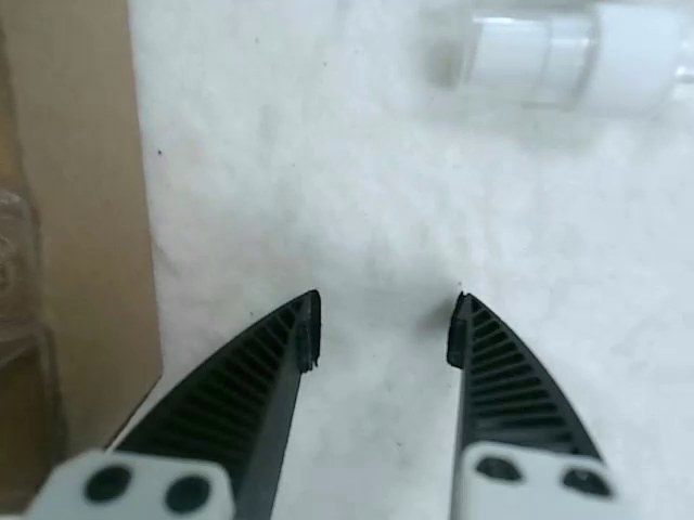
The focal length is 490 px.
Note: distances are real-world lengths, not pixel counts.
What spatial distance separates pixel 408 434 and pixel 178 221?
8.1cm

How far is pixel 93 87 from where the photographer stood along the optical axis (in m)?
0.088

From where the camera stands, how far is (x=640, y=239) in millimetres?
121

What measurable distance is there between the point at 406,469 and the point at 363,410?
0.021m

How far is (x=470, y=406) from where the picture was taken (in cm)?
8.8

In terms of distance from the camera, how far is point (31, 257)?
69 millimetres

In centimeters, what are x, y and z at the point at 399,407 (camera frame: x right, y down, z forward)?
(1.1, 3.9, 12.9)

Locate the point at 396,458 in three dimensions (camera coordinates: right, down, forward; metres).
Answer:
(0.010, 0.053, 0.132)

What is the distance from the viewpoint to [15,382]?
10.8cm

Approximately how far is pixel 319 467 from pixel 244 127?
0.090 metres

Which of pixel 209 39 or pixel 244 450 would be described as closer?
pixel 244 450

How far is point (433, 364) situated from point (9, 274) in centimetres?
10.5

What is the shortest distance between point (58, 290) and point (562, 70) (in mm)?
98

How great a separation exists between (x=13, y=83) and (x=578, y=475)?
9.6 centimetres

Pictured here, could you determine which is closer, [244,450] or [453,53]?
[244,450]

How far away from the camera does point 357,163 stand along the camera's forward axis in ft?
0.382

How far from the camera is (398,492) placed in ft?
0.438

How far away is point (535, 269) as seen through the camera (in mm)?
122

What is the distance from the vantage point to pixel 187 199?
11.7 centimetres

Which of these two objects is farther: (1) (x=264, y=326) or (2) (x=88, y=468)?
(1) (x=264, y=326)

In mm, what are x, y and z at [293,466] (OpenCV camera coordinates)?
(-18, 55, 132)
